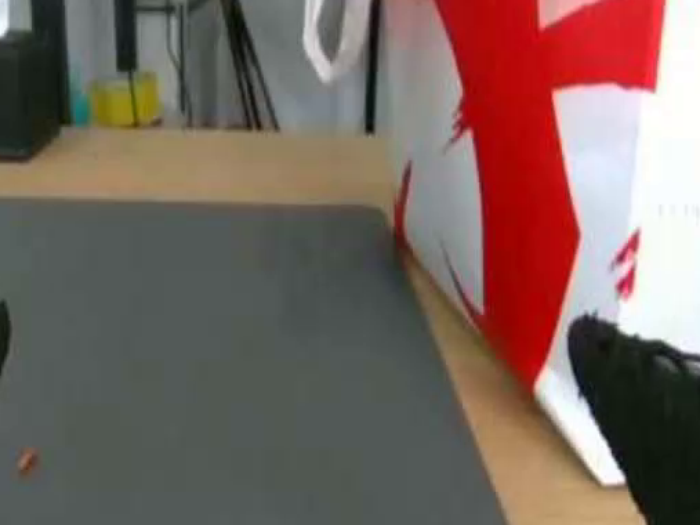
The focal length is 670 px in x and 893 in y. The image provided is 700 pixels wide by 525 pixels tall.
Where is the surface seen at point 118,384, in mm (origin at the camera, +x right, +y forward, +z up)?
(-125, 344, -49)

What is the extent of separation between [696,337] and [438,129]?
141mm

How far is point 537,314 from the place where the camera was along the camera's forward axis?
327 millimetres

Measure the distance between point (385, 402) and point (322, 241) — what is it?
0.20m

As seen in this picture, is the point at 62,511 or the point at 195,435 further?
the point at 195,435

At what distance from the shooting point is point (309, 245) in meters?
0.53

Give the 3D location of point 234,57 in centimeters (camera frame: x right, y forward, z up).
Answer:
(-48.7, 278.3, 63.9)

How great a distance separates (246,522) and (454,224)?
0.570 ft

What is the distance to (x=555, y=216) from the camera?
31.2 centimetres

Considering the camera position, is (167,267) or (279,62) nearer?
(167,267)

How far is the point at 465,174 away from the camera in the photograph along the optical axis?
0.36 metres

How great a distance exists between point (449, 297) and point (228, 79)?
2.67 meters

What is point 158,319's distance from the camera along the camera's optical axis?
40.5 cm

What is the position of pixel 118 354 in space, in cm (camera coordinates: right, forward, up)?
(-13.3, 36.7, -3.9)

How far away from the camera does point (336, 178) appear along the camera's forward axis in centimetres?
68.0

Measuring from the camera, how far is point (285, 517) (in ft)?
0.91

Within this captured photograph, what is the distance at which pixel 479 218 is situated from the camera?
0.35m

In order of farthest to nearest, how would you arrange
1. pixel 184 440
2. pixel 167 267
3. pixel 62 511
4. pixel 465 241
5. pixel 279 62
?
pixel 279 62 > pixel 167 267 > pixel 465 241 > pixel 184 440 > pixel 62 511

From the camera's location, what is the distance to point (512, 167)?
326mm

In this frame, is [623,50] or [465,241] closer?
[623,50]

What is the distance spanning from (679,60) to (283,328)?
0.739 feet

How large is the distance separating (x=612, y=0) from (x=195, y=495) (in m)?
0.23

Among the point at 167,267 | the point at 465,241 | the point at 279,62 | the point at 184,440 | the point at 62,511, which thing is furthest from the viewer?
the point at 279,62
